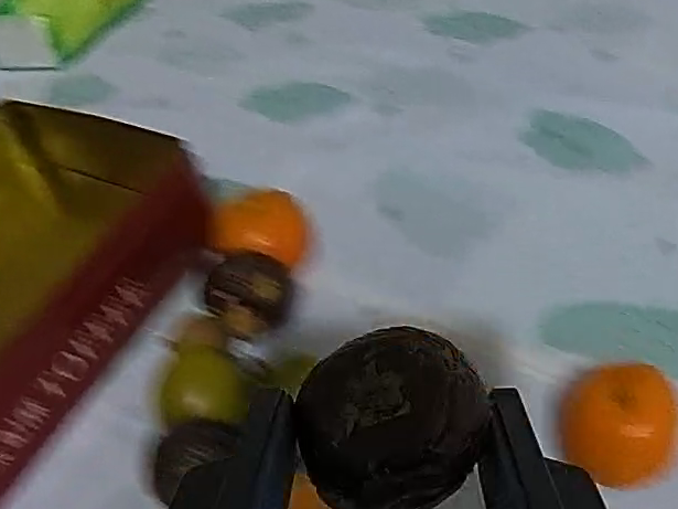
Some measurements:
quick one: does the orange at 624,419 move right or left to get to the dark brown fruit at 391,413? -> Left.
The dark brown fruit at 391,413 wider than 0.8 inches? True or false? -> True.
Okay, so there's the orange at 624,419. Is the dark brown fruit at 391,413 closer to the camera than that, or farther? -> Closer.
